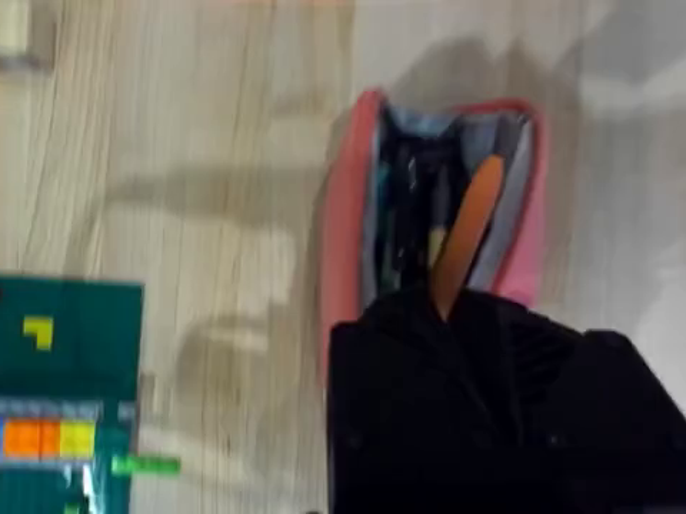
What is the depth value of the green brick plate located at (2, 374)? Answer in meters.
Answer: approx. 0.289 m
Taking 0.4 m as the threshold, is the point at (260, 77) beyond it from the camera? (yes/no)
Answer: no
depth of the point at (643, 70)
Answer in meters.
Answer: approx. 0.319 m
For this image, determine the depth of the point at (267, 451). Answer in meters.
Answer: approx. 0.304 m
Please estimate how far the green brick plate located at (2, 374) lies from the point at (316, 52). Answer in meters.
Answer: approx. 0.260 m
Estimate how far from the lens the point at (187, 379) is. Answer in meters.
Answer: approx. 0.300 m
